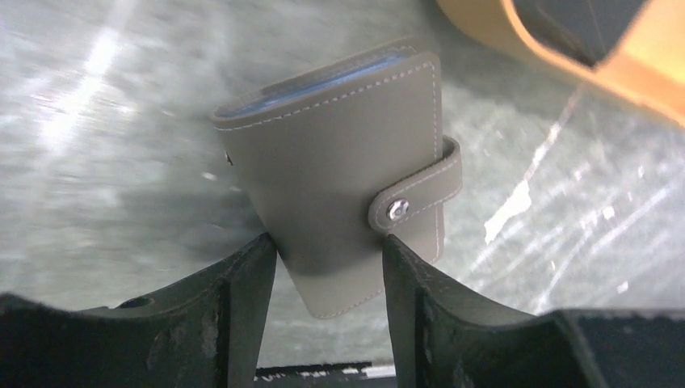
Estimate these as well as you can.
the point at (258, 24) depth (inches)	4.2
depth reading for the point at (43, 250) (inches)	4.9
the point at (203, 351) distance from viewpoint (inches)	2.9
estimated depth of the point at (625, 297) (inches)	11.4
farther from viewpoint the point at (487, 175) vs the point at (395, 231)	point at (487, 175)
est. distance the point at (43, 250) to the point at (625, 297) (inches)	15.4
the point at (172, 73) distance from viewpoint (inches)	4.2
